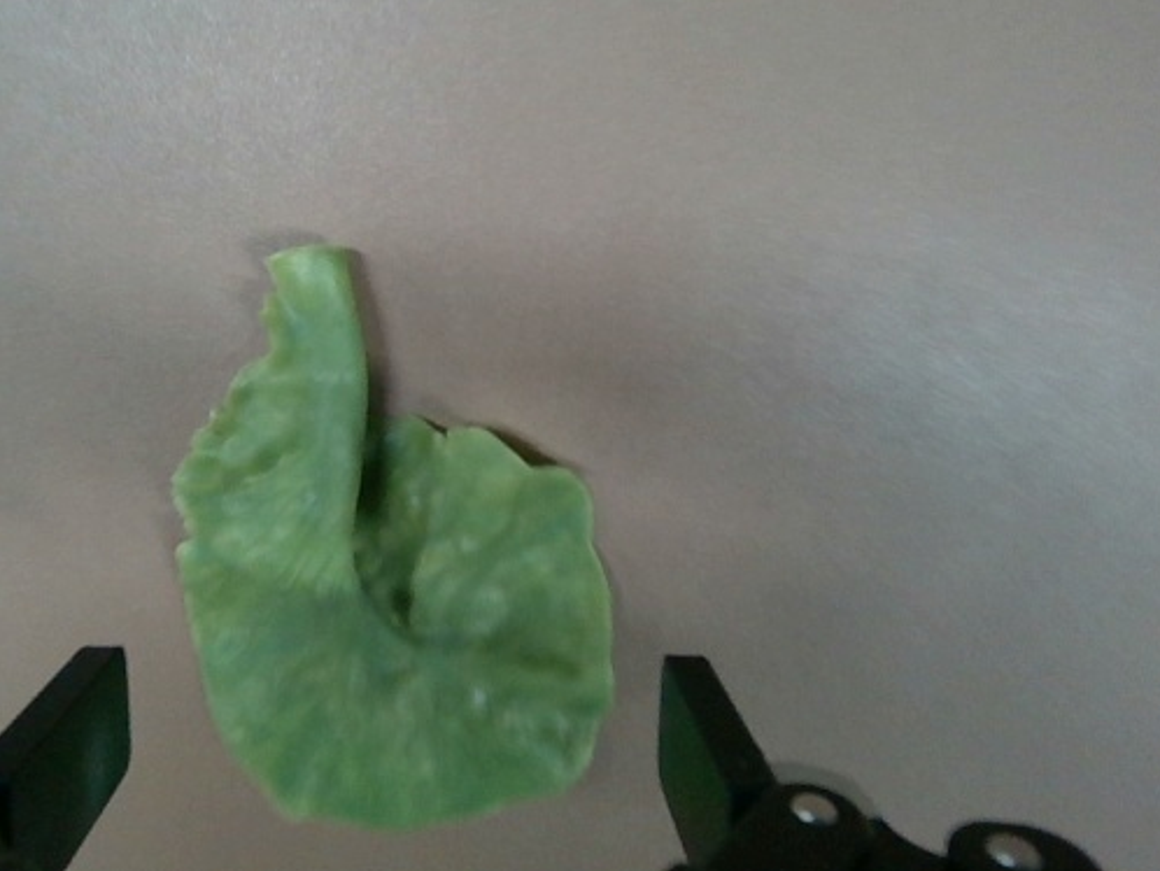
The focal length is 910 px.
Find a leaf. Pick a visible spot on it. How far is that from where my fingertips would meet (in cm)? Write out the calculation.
Where the fingertips would meet: at (395, 698), depth ≈ 16.4 cm
Leaf: at (394, 581), depth ≈ 21.6 cm
Forward = object depth - fingertip depth = 21.6 - 16.4 = 5.2 cm
Right of the fingertips ≈ -0.3 cm
Down from the fingertips ≈ -0.9 cm
Total distance = √(forward² + right² + down²) = √(5.2² + (-0.3)² + (-0.9)²) = 5.3 cm
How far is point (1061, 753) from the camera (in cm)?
22.4
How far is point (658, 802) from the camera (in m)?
0.230
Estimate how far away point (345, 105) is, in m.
0.197
